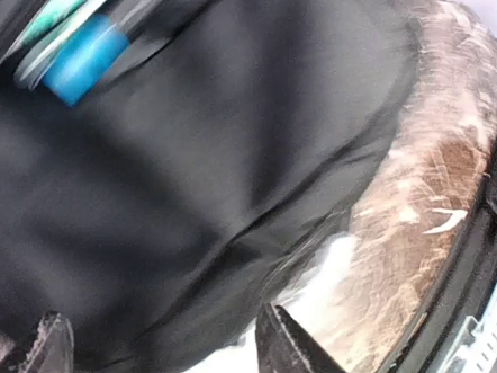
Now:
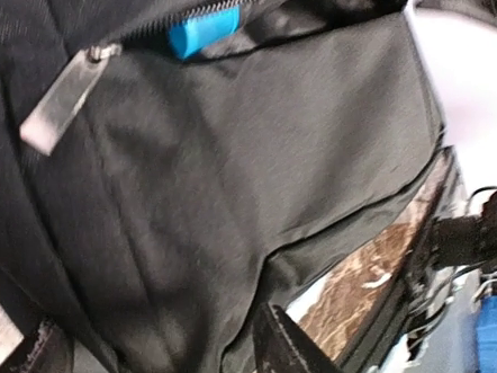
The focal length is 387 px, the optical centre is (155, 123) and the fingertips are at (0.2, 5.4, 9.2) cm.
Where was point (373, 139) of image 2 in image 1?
[309, 84]
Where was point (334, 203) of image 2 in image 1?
[284, 171]
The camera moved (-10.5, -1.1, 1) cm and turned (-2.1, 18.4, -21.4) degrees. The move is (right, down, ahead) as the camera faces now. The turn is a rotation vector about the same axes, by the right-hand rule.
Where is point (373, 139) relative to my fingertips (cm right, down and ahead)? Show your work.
Match in image 1: (309, 84)
Lens distortion: too large to triangulate
Estimated depth ≈ 18.6 cm
Right of the camera ≈ 11.8 cm
Down from the camera ≈ 0.9 cm
From the fingertips = (right, down, depth) - fingertips = (11.8, 0.9, 18.6) - (0.2, 5.4, 9.2) = (11.6, -4.5, 9.4) cm
Between the fingers? no
